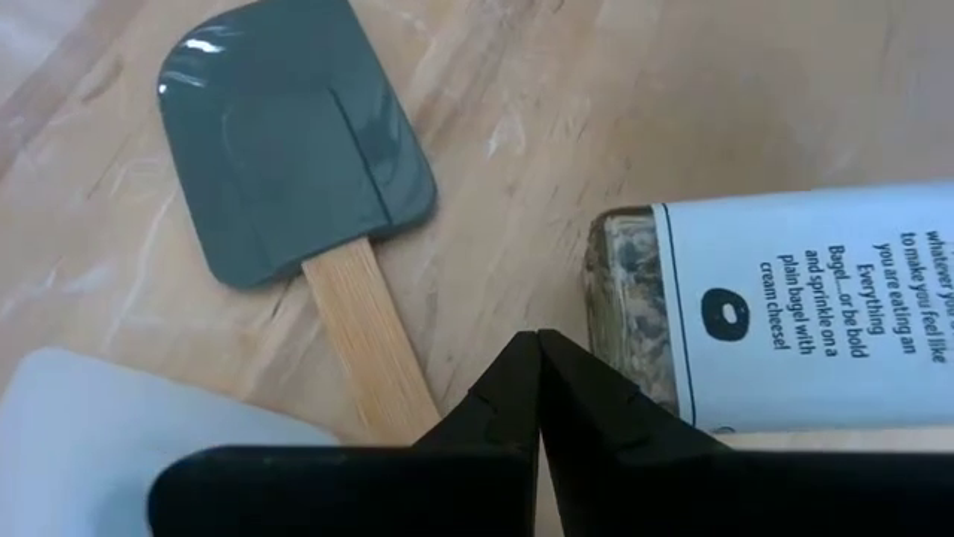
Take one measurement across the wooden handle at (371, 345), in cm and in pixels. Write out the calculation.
Real size ≈ 1.7 cm
Edge pixels: (342, 358), (404, 332)
Apparent size = √((404 − 342)² + (358 − 332)²) = 67 px
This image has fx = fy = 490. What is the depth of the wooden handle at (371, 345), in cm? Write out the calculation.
Depth = focal length × real size ÷ apparent size = 490 × 1.7 ÷ 67 = 12.4 cm
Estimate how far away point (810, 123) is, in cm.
15.5
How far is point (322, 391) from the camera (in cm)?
12.4
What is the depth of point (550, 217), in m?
0.14
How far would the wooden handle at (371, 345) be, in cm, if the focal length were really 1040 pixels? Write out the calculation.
Depth = focal length × real size ÷ apparent size = 1040 × 1.7 ÷ 67 = 26.4 cm
